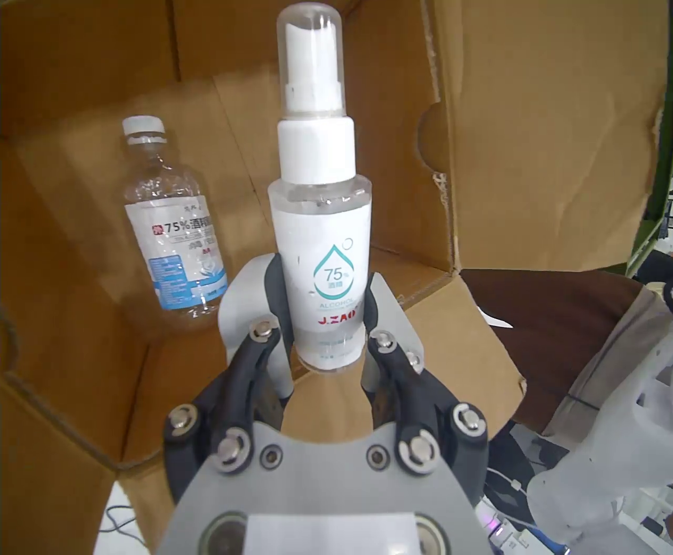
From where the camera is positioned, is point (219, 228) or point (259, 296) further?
point (219, 228)

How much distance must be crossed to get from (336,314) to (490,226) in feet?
0.540

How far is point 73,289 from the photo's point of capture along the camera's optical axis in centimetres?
19.3

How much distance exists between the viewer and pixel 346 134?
3.38 inches

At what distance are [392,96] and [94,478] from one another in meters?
0.330

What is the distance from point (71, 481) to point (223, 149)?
27.8cm

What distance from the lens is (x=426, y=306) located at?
8.52 inches

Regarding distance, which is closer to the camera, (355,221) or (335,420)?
(355,221)

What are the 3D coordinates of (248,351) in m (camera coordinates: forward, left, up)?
(0.082, 0.026, -0.024)

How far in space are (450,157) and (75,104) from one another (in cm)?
29.5

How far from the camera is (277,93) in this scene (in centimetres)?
25.8

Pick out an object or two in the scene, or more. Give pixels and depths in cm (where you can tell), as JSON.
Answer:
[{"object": "white cap", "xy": [144, 125], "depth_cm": 19.0}, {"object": "clear spray bottle", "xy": [319, 211]}]

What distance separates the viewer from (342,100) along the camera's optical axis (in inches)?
3.31

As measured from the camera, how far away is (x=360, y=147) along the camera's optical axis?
260mm

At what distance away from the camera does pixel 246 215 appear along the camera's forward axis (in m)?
0.283

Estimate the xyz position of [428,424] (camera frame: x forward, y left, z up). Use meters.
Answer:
(0.066, -0.027, -0.039)

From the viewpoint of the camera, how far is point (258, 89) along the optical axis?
0.249 meters

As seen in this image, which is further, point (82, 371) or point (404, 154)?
point (404, 154)
